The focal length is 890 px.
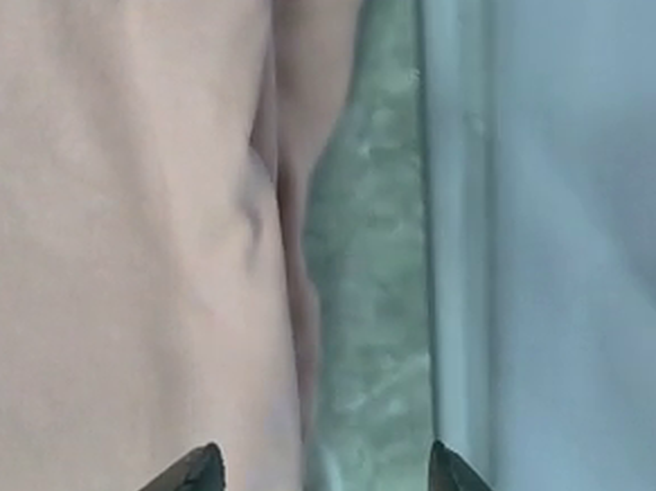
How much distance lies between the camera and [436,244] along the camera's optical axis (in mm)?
261

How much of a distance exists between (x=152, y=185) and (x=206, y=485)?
10.0 centimetres

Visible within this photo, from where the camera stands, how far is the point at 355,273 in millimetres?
256

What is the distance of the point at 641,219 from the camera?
7.66 inches

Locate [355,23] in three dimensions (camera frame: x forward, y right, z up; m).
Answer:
(0.227, 0.007, 0.054)

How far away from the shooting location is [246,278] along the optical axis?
212mm

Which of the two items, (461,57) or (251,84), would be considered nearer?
(251,84)

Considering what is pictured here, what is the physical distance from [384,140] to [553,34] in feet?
0.169

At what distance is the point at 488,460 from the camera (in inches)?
11.35

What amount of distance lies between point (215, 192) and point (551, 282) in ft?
0.314

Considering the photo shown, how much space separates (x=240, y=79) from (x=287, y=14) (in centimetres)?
2.6

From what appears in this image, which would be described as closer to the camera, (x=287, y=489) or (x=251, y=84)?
(x=251, y=84)

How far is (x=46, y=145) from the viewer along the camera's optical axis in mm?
208

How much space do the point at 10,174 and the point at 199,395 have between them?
7.0cm

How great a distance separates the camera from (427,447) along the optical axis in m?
0.276

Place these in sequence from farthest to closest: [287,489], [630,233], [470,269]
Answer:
[470,269]
[287,489]
[630,233]

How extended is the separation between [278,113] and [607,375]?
0.103 metres

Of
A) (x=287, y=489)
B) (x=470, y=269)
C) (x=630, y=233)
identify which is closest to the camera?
(x=630, y=233)

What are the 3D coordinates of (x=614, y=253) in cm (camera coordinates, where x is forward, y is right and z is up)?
(20.8, 6.7, -0.2)

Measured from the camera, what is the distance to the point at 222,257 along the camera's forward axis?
8.39 inches

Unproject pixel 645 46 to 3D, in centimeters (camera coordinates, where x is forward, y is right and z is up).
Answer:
(18.7, 6.6, 4.1)

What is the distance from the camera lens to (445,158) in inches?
10.01

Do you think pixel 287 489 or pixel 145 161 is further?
pixel 287 489
